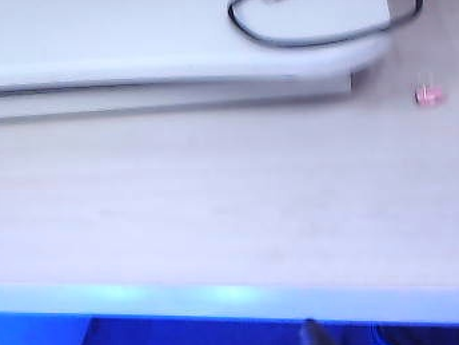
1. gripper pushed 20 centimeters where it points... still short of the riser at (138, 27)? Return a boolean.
True
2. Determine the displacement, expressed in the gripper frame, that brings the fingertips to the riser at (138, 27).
Left: 2.5 centimeters, down: 12.2 centimeters and forward: 36.5 centimeters
